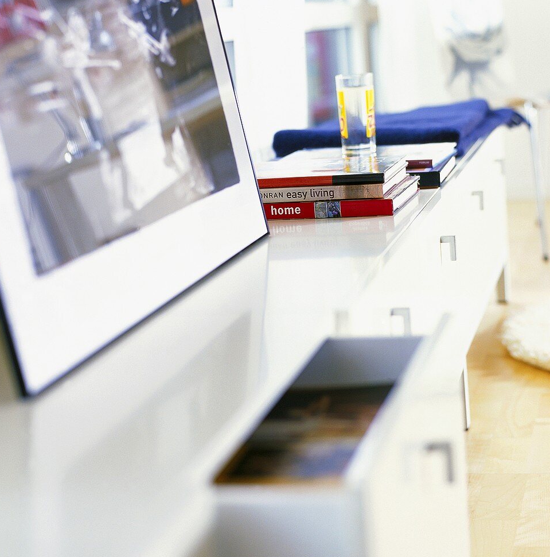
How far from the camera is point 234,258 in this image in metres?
1.07

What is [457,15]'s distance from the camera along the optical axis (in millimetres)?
3527

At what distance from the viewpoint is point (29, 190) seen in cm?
73

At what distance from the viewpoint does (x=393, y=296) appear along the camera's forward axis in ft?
3.20

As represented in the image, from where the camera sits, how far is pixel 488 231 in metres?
1.92

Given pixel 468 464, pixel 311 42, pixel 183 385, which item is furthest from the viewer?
pixel 311 42

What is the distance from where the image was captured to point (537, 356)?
6.31 feet

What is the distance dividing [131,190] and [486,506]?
2.58 ft

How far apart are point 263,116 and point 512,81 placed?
186 centimetres

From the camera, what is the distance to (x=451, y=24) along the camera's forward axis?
138 inches

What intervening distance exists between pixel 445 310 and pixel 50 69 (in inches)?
27.0

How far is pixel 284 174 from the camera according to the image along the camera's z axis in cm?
134

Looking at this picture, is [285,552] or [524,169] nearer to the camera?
[285,552]

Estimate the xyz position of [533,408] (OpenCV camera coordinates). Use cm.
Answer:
(50, 25, 171)

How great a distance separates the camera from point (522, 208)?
12.7 ft

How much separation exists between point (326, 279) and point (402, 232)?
235 mm

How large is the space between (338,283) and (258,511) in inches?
15.8

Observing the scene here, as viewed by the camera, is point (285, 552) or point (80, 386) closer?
point (285, 552)

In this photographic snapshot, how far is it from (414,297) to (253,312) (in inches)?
11.4

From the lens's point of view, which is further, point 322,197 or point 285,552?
point 322,197

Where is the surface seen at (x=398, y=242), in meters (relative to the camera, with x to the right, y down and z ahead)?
(0.15, -0.04, 1.08)

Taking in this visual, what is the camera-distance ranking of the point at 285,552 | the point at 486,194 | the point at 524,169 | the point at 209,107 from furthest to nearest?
the point at 524,169 > the point at 486,194 > the point at 209,107 > the point at 285,552

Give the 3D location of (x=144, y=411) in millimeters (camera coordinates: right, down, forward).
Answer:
(-93, 95, 628)
